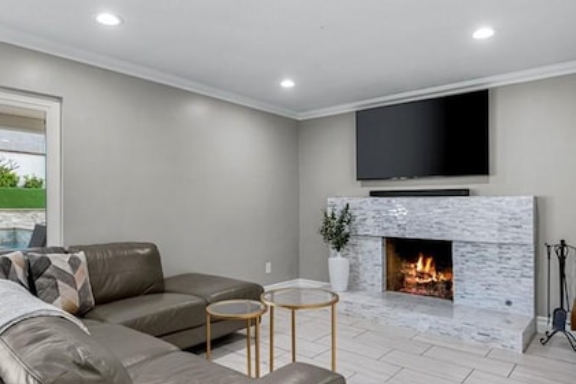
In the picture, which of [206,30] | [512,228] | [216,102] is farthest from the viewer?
[216,102]

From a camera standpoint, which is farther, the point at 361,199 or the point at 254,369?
the point at 361,199

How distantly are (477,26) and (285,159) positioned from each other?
3.08 meters

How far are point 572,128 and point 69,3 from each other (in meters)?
4.21

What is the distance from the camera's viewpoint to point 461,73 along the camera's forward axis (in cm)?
410

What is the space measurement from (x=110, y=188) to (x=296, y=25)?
2.15m

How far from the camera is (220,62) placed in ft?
12.4

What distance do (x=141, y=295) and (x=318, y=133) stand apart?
3248mm

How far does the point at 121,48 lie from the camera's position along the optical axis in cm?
345

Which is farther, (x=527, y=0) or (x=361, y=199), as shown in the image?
(x=361, y=199)

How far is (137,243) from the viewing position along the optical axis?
3.68 m

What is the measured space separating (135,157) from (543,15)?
3.45m

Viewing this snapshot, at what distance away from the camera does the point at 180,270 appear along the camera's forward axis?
428 centimetres

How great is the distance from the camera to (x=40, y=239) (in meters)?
3.35

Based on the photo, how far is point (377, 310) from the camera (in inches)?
169

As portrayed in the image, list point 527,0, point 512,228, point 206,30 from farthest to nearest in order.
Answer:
point 512,228 → point 206,30 → point 527,0

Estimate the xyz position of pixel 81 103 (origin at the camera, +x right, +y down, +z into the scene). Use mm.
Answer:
(-1762, -752, 3552)

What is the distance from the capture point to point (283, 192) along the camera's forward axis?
18.4ft

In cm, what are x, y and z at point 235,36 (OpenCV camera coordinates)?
(-41, -119, 321)

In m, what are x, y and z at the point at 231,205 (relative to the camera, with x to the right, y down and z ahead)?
(-0.67, 0.16, 4.86)

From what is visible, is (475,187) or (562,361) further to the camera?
(475,187)

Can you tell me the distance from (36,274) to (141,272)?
0.84 meters

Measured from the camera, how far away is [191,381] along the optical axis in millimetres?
1804
